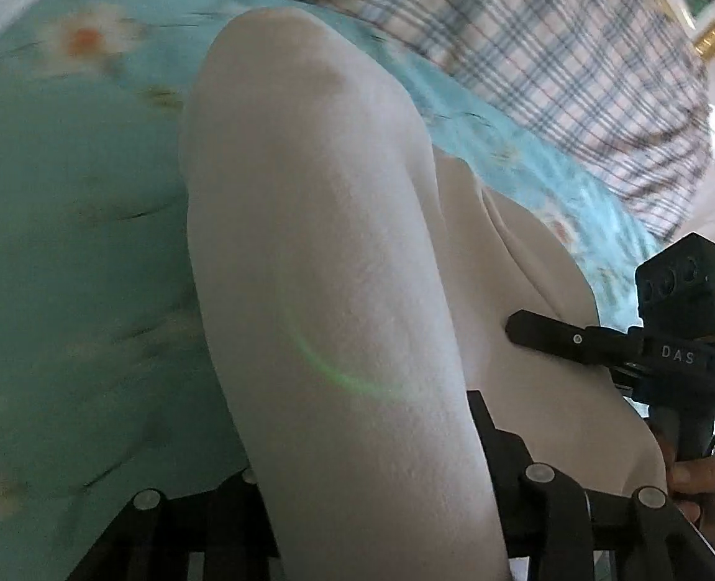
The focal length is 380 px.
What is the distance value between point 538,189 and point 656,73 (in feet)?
1.37

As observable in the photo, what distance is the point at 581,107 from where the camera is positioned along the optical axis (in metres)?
0.51

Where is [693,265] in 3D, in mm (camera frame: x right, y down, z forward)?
(197, -18, 165)

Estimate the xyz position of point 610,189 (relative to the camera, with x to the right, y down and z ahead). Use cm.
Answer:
(50.9, -21.4, 65.0)

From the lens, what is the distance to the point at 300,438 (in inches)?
2.89

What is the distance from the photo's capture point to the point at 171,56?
0.805ft

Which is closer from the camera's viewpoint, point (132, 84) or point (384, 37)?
point (132, 84)

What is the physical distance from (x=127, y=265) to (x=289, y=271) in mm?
142

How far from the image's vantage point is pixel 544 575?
0.05 metres

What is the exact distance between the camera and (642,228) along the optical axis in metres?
0.69

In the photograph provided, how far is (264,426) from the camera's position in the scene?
7.8cm

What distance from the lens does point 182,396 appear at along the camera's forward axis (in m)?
0.16

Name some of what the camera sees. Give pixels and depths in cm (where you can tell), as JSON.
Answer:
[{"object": "large white garment", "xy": [332, 271], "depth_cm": 8.5}, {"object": "turquoise flowered bedsheet", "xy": [34, 257]}]

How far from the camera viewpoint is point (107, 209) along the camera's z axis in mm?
185

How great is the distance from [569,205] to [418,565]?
0.59 metres

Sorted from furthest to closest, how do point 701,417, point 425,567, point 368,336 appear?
point 701,417 > point 368,336 > point 425,567

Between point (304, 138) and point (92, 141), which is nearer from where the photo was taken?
point (304, 138)

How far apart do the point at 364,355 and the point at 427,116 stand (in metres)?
0.39
